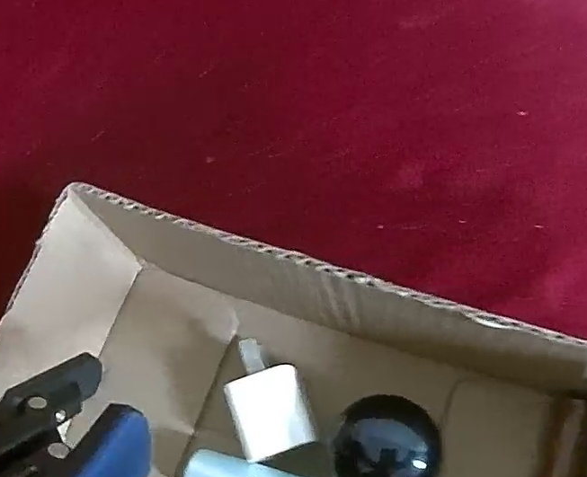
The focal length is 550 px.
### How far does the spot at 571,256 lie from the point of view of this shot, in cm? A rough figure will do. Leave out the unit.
21

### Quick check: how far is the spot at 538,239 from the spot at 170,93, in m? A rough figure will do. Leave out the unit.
0.20

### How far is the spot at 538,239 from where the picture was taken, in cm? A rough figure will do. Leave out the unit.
21

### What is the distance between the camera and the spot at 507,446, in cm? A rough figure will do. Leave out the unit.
18

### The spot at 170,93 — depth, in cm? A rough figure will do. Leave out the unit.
28

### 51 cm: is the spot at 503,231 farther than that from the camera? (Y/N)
N

